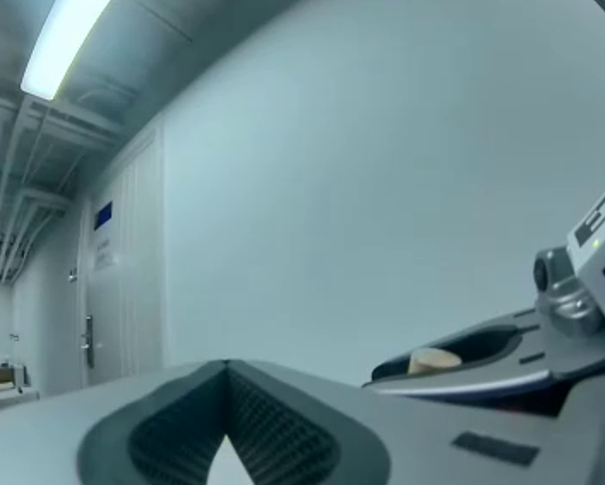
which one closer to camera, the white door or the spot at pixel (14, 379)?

the white door

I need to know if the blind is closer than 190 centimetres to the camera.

blind not found

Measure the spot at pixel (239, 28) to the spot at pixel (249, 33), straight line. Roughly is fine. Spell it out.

ten centimetres

